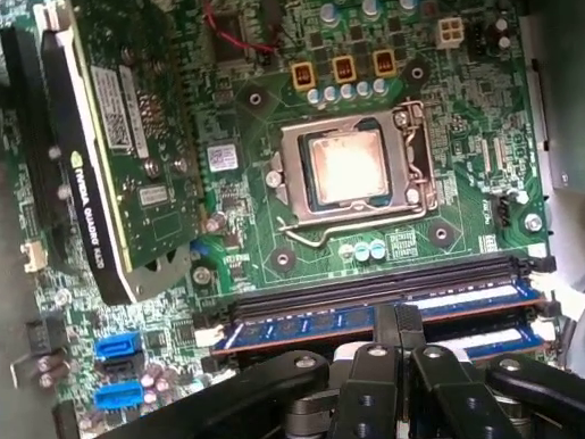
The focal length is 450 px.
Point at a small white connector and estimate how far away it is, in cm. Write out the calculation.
Pixel: (450, 30)
Edge pixels: (450, 17), (450, 48)
Apparent size = 48 - 17 = 31 px
Actual size: about 1.3 cm
Depth = focal length * actual size / apparent size = 450 * 1.3 / 31 = 18.9 cm
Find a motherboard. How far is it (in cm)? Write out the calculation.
Pixel: (295, 79)
Edge pixels: (12, 179), (530, 112)
Apparent size = sqrt((530 - 12)^2 + (179 - 112)^2) = 522 px
Actual size: about 24.3 cm
Depth = focal length * actual size / apparent size = 450 * 24.3 / 522 = 20.9 cm
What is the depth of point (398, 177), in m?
0.204
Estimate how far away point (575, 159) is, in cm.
19.1
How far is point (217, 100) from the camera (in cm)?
20.6
